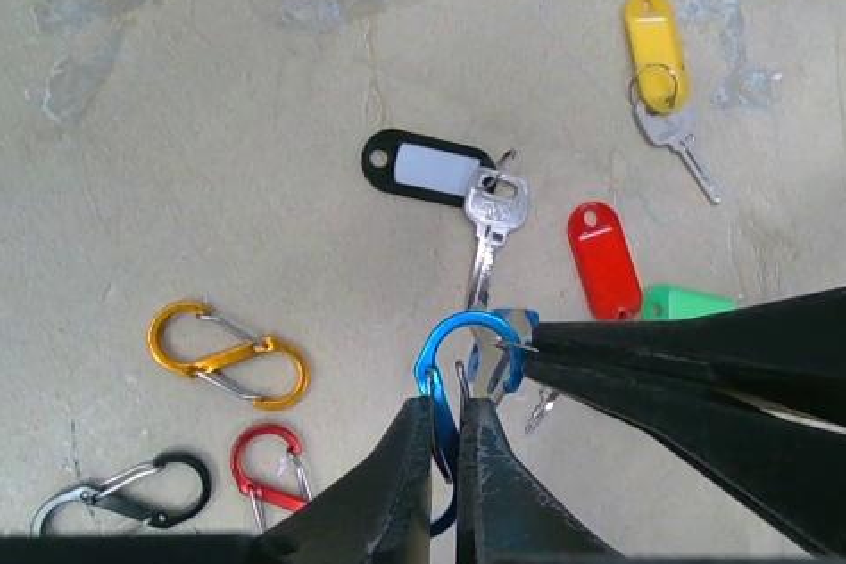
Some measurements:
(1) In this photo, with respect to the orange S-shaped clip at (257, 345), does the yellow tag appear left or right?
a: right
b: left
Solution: a
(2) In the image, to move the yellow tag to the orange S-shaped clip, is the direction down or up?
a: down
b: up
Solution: a
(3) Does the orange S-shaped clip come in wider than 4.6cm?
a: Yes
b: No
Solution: b
